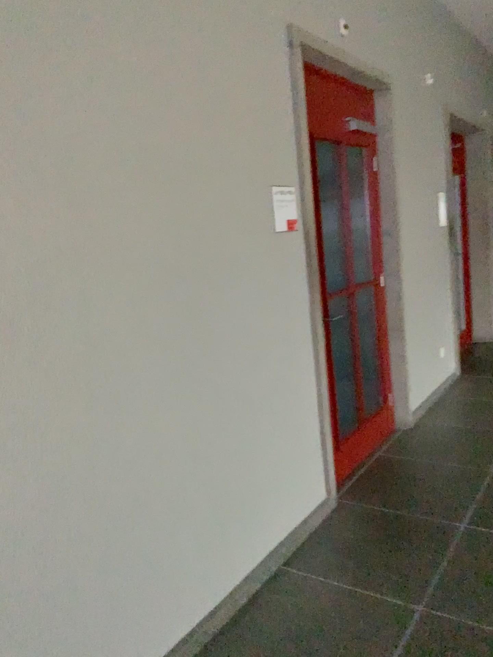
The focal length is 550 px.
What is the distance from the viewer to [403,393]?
3953 mm

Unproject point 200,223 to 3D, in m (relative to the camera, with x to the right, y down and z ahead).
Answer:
(-0.17, -0.37, 2.09)

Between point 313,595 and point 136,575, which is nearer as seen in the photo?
point 136,575

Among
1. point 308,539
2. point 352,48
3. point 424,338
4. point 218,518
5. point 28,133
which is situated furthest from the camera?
point 424,338

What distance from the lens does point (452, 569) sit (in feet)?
7.66

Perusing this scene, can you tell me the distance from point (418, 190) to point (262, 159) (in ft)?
7.36

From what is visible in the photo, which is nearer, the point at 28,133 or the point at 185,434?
the point at 28,133

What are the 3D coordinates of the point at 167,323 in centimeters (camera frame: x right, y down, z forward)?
(-28, 1, 193)

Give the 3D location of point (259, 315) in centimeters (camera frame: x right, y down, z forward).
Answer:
(6, -2, 243)

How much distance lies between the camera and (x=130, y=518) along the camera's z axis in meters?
1.79

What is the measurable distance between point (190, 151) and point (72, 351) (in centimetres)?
90

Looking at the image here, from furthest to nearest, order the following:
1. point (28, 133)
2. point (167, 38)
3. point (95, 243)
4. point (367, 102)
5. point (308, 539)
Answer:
point (367, 102), point (308, 539), point (167, 38), point (95, 243), point (28, 133)

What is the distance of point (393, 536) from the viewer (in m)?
2.62

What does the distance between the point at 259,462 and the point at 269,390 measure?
0.32 metres

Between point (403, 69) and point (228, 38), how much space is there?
89.0 inches

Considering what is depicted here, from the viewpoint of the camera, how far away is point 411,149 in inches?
163

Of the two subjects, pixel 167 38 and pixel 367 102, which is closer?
pixel 167 38

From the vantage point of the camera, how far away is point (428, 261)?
14.7ft

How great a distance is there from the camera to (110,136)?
5.64ft

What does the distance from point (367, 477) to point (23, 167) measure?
2582mm

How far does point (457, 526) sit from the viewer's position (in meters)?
2.64

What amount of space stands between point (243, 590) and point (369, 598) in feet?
1.68

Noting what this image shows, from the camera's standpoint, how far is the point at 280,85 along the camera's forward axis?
258 cm
